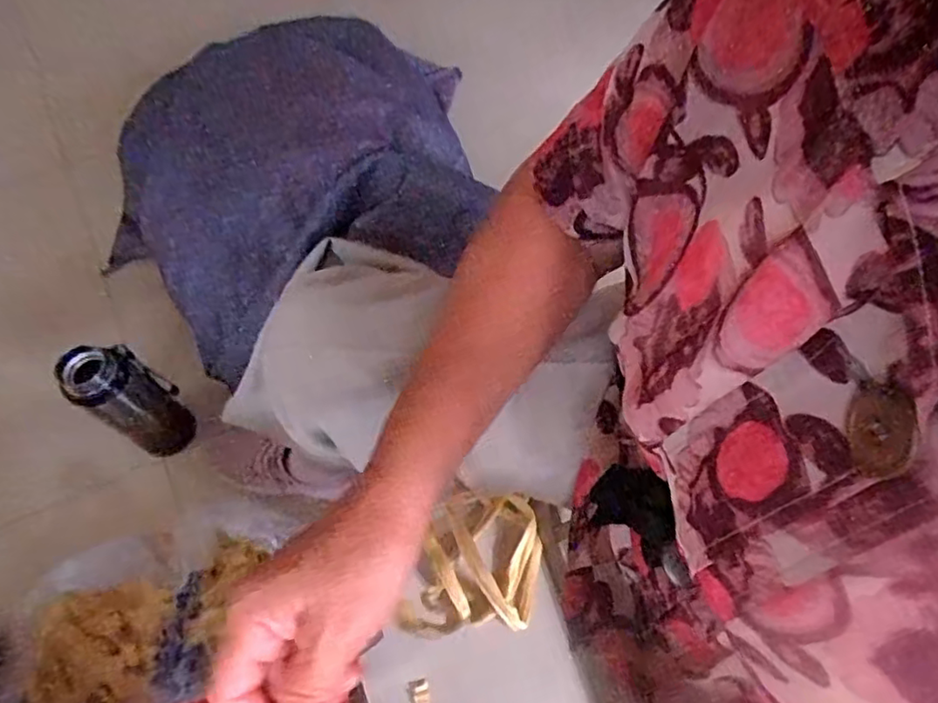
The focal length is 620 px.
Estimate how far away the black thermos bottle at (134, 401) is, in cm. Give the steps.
Endpoints: (63, 353), (194, 438)
Physical span ≈ 19.6 cm
Span in the image = √((194 − 63)² + (438 − 353)²) = 156 px
Distance from the camera = focal length × physical span ÷ span in the image = 620 × 19.6 ÷ 156 = 77.9 cm
